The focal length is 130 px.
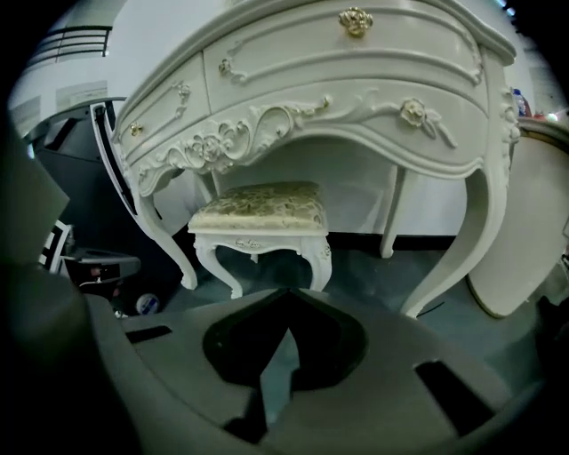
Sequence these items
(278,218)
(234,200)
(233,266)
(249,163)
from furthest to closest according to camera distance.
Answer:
1. (233,266)
2. (234,200)
3. (278,218)
4. (249,163)

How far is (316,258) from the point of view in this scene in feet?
0.914

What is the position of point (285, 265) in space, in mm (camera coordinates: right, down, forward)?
(-5, 211, 676)

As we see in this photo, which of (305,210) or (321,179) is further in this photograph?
(321,179)

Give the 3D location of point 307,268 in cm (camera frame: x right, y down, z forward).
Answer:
(10.0, 21.8, 63.8)

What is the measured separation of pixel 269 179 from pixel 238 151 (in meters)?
0.454

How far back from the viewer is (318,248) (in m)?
0.268

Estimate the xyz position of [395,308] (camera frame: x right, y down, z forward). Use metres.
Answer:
(0.428, 0.334, 0.393)

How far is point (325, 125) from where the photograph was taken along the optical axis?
0.120 metres

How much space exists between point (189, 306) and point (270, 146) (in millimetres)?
770

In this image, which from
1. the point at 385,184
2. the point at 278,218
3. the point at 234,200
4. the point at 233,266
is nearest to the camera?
the point at 278,218

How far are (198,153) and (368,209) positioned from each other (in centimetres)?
65.2

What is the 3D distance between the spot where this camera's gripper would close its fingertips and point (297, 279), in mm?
536

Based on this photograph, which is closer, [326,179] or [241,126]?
[241,126]

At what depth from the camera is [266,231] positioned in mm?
267

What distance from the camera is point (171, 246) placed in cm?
46.3

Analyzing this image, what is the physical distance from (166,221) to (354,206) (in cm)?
93.6

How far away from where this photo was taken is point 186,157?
189 mm

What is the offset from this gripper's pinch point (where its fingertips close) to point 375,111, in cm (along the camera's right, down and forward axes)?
(9.2, -16.2, -1.4)

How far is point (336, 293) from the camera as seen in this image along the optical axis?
1.673ft

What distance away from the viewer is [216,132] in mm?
157

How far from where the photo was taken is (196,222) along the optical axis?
1.000 ft

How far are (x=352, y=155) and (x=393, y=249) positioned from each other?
1.750ft

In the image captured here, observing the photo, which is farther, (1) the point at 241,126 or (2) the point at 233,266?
(2) the point at 233,266

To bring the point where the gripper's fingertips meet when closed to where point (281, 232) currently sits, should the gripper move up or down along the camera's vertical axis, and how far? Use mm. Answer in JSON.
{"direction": "up", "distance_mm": 38}

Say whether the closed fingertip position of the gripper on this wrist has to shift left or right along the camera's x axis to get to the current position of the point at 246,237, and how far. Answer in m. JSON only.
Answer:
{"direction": "left", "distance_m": 0.083}

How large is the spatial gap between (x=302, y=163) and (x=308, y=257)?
40.8 centimetres
